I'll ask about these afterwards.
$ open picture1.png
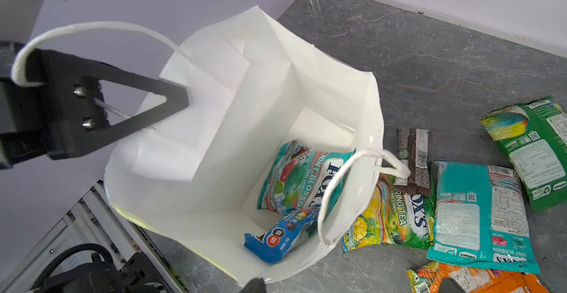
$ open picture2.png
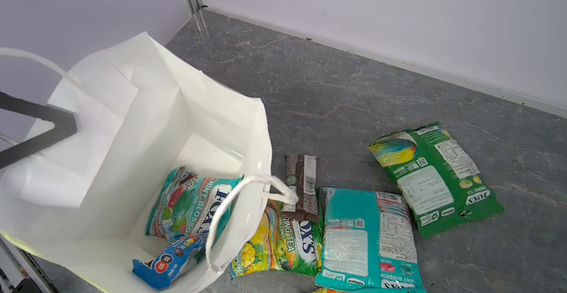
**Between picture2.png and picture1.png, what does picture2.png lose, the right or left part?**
left

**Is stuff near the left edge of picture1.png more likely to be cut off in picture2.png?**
yes

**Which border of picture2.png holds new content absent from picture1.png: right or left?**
right

